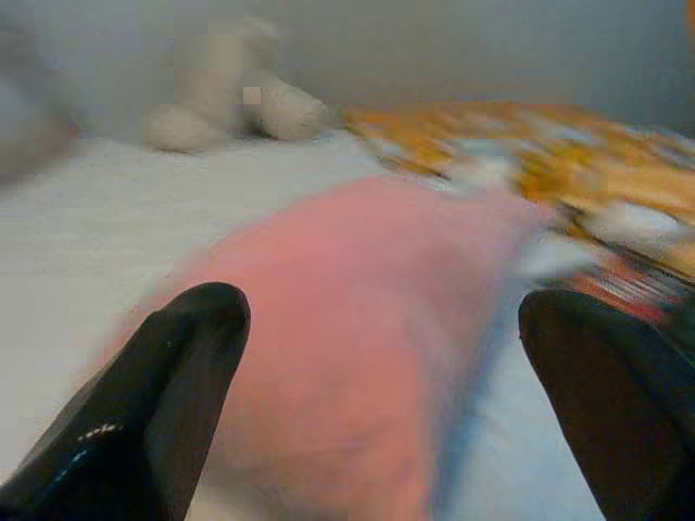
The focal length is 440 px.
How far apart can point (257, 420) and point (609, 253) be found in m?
0.489

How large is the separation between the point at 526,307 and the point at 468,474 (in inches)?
9.94

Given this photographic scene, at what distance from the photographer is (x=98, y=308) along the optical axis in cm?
46.5

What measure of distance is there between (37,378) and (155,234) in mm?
285

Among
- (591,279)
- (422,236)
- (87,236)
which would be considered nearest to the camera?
(422,236)

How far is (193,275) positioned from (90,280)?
30.7 centimetres

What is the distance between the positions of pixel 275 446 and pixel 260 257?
0.378 ft

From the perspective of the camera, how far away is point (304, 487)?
220 millimetres

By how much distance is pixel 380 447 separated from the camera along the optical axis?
20.8 cm

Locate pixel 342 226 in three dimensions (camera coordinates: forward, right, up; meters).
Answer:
(0.308, -0.006, 0.024)

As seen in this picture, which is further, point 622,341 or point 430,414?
point 430,414

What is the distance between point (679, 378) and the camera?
0.063m

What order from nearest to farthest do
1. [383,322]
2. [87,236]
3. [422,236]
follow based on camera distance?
[383,322] → [422,236] → [87,236]

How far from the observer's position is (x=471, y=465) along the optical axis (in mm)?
315

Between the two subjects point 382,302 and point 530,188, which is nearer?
point 382,302

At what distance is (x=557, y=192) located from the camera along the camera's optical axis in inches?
24.97

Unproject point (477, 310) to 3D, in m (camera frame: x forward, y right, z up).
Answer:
(0.330, 0.094, -0.037)

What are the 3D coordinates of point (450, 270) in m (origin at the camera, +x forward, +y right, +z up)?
(0.322, 0.072, -0.007)

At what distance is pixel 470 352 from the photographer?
305 mm

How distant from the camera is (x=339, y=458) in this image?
0.211 m

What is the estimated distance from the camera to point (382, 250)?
297 mm

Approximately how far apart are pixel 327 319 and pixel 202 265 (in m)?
0.103

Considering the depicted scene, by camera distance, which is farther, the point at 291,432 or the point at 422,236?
the point at 422,236
